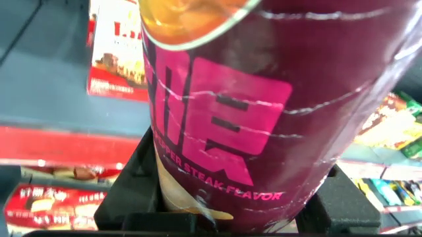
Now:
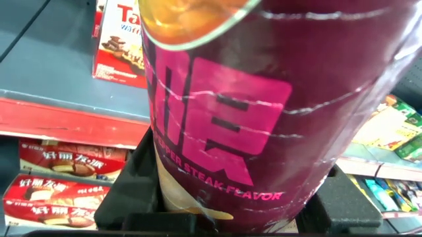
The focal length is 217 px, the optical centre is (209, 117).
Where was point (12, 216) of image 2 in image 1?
[14, 226]
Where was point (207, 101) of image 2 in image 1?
moved
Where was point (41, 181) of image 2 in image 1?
[41, 189]
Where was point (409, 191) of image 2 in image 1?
[412, 185]
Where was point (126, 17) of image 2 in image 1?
[119, 32]
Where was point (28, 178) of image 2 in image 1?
[27, 187]
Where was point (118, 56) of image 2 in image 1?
[113, 71]
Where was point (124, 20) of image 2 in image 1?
[117, 35]
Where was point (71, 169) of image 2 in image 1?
[72, 173]
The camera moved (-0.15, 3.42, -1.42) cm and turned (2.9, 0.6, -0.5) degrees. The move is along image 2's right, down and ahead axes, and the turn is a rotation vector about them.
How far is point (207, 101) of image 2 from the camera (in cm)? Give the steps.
Match in image 1: it moved, so can't triangulate
Estimated depth ≈ 4.8 cm
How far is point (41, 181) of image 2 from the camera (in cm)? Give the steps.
Match in image 1: (41, 189)
Lens distortion: small
With the camera's turn undone = (41, 189) rotated by (-2.9, -0.6, 0.5) degrees = (34, 201)
Shift in y = 201 - 181 = 20 px
Pixels from centre = 201 - 117 = 84 px
Depth = (focal length * move down - pixels from centre * move ahead) / shift = (217 * 3.42 - 84 * (-1.42)) / 20 = (742.14 - (-119.28)) / 20 = 861.42 / 20 = 43.1 cm
